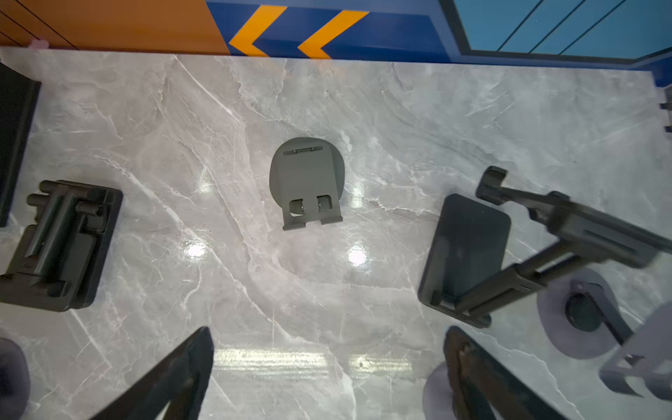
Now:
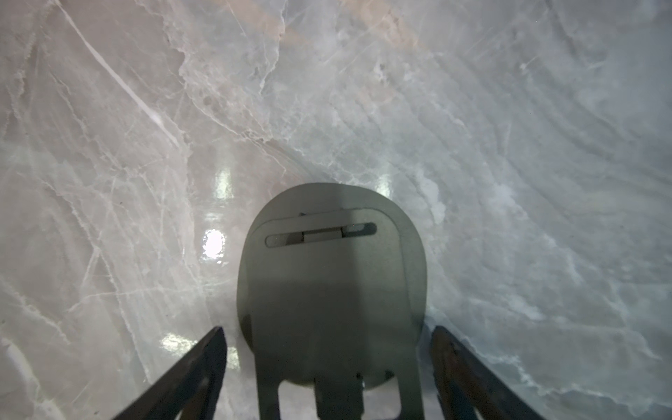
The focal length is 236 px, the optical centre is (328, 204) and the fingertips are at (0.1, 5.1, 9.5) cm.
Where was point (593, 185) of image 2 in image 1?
[406, 136]
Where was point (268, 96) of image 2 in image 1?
[279, 102]
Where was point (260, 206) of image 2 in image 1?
[277, 147]
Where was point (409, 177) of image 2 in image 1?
[338, 134]
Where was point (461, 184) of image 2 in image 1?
[358, 137]
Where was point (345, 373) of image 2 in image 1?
[313, 196]
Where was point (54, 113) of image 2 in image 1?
[179, 108]
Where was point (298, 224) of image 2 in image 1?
[294, 147]
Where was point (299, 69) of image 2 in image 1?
[292, 91]
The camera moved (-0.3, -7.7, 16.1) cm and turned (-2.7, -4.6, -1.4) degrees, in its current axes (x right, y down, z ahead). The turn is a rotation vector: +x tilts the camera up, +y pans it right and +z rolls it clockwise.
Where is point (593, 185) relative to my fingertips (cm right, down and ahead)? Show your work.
Same point in image 1: (406, 136)
Lens distortion: small
With the camera's turn undone = (406, 136) rotated by (2.7, 4.6, 1.4) degrees = (431, 124)
Shift in x = 431 - 593 = -162 px
Pixels from centre = 431 - 328 = 103 px
Depth = (focal length × move right - pixels from centre × move ahead) / shift = (236 × (-0.3) - 103 × 16.1) / (-162) = (-70.8 - 1658.3) / (-162) = -1729.1 / (-162) = 10.7 cm
Right of the camera = (x - centre x) × depth / focal length = (593 - 328) × 10.7 / 236 = 12.0 cm
Down from the camera = (y - centre y) × depth / focal length = (185 - 204) × 10.7 / 236 = -0.9 cm
Offset = (right, down, depth) - fingertips = (12.0, -0.9, 10.7) - (0.1, 5.1, 9.5) = (11.9, -6.0, 1.2) cm
Between the fingers? no
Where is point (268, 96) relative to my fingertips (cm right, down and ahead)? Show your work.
Same point in image 1: (279, 102)
Lens distortion: small
With the camera's turn undone = (279, 102) rotated by (2.7, 4.6, 1.4) degrees = (300, 89)
Shift in x = 300 - 268 = 32 px
Pixels from centre = 300 - 328 = -28 px
Depth = (focal length × move right - pixels from centre × move ahead) / shift = (236 × (-0.3) - (-28) × 16.1) / 32 = (-70.8 - (-450.8)) / 32 = 380 / 32 = 11.9 cm
Right of the camera ≈ -3.0 cm
Down from the camera ≈ -5.1 cm
Offset = (right, down, depth) - fingertips = (-3.0, -5.1, 11.9) - (0.1, 5.1, 9.5) = (-3.1, -10.2, 2.4) cm
Between the fingers? no
